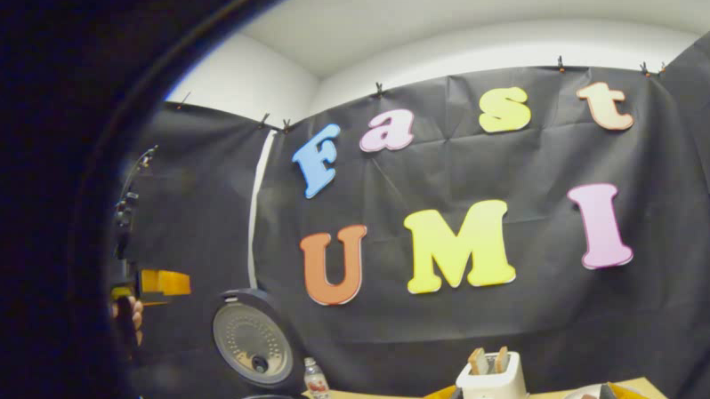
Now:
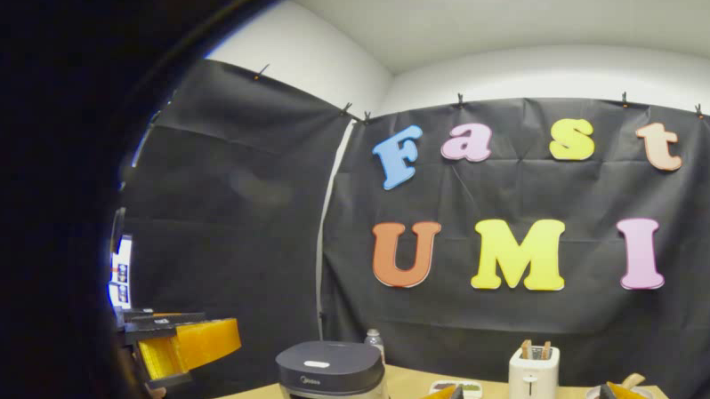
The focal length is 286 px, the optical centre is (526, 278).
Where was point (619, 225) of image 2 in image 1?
[571, 194]
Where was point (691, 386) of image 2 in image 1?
[684, 368]
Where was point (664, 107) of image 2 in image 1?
[605, 67]
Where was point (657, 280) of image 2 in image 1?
[625, 254]
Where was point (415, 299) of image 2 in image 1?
[353, 316]
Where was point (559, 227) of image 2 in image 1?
[500, 207]
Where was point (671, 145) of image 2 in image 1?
[618, 103]
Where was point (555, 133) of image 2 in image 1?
[485, 105]
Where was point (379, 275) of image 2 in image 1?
[313, 294]
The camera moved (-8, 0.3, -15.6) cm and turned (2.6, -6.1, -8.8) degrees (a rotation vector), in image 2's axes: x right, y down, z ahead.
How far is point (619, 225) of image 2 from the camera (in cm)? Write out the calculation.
Match in image 1: (571, 194)
Lens distortion: too large to triangulate
Depth ≈ 102.9 cm
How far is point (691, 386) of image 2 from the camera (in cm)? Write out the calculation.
Match in image 1: (684, 368)
Lens distortion: too large to triangulate
Depth ≈ 92.0 cm
